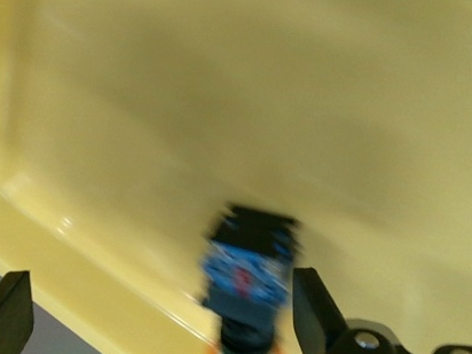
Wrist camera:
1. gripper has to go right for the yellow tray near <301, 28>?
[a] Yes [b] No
a
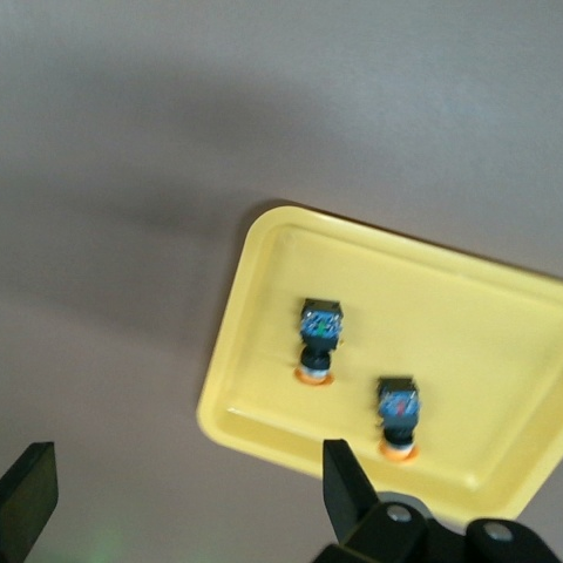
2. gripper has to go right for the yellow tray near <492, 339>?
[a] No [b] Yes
b
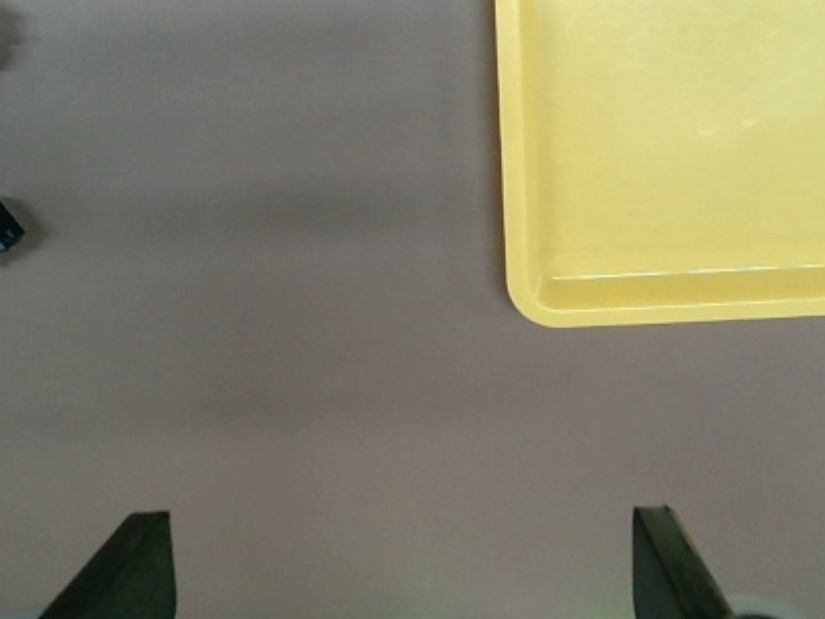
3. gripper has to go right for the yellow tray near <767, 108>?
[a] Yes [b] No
a
